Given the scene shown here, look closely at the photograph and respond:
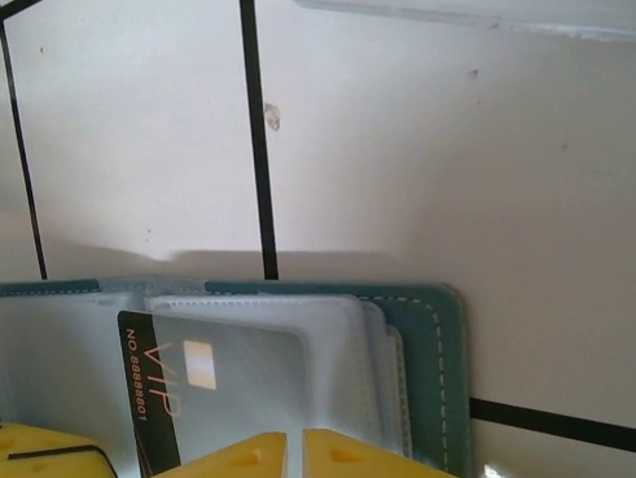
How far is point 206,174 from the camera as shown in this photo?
0.119 m

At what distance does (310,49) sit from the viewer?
9.9 centimetres

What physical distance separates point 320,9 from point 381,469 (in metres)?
0.080

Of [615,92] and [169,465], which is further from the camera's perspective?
[169,465]

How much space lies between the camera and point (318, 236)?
0.105m

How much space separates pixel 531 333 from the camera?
8.5 cm

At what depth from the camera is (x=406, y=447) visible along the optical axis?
0.093m

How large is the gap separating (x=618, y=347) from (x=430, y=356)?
0.028 m

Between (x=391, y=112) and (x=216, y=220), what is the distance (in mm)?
49

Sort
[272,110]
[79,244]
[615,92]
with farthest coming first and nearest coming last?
[79,244], [272,110], [615,92]

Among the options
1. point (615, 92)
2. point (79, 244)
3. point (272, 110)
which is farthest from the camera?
point (79, 244)

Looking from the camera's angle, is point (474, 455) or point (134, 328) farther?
point (134, 328)

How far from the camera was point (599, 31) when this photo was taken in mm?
74

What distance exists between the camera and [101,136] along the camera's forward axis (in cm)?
13.8

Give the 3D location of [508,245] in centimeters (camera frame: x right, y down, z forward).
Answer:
(3.1, 0.1, 8.5)

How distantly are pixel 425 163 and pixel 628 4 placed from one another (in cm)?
3.4

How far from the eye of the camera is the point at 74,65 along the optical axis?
0.140 metres

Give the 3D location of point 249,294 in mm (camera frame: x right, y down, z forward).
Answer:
(-15, 12, 109)

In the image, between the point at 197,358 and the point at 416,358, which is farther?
the point at 197,358

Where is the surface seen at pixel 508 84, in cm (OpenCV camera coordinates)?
(2.9, -2.4, 8.1)

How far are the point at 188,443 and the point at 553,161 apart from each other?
0.098 m

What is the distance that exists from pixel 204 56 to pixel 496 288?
0.078 meters

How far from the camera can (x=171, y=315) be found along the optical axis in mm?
114
